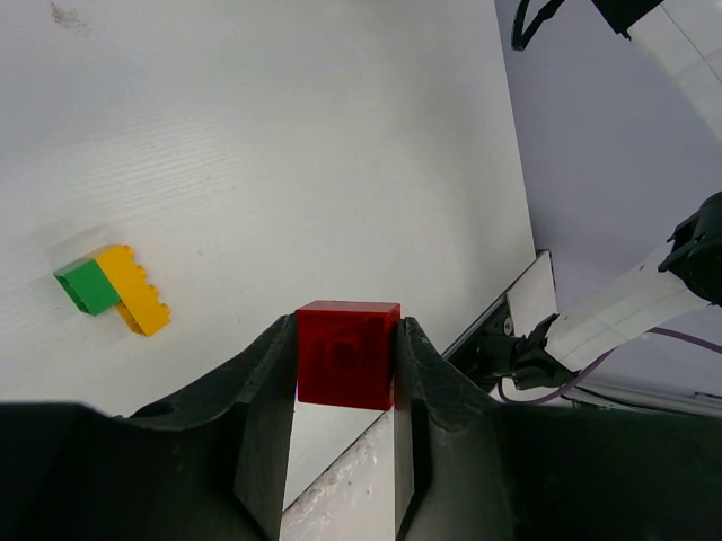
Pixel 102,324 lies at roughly 305 millimetres from the camera.
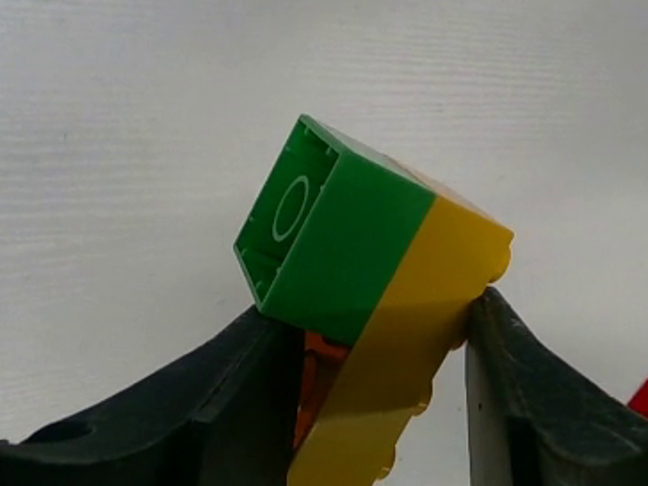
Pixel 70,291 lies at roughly 298 millimetres from the camera.
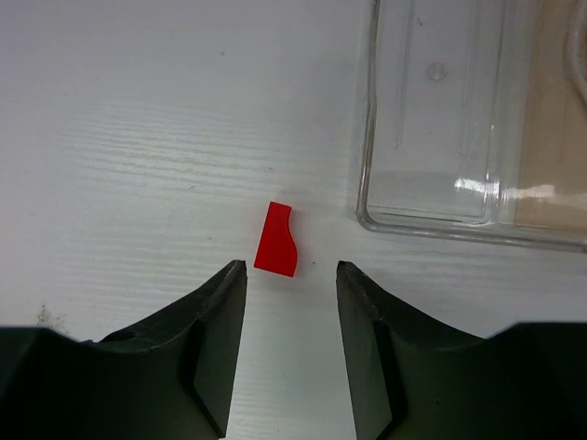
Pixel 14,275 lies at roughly 188 millimetres from the camera.
